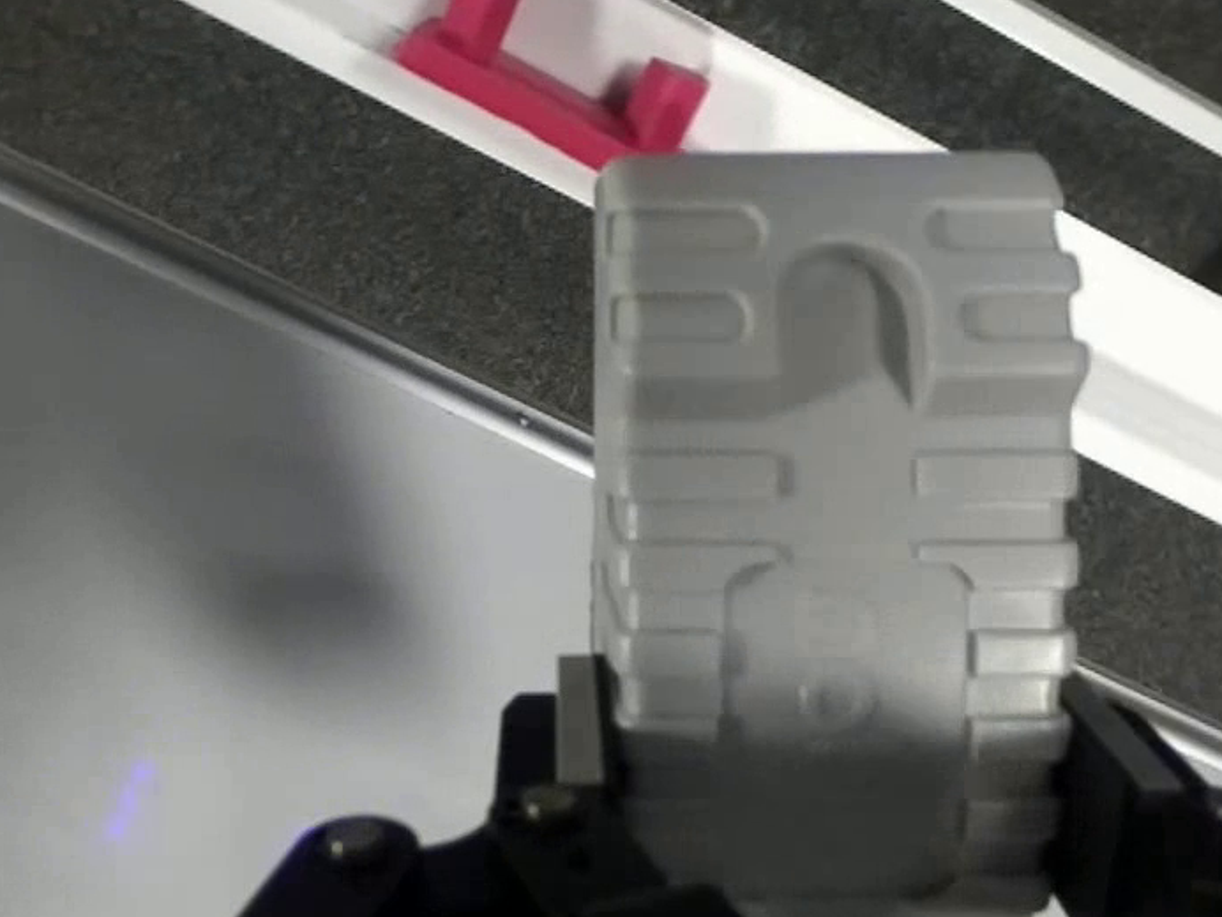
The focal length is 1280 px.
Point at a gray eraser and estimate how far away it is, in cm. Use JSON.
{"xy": [844, 483], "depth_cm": 14.5}
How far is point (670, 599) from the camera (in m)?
0.145
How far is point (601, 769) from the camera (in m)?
0.134
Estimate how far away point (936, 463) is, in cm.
14.5
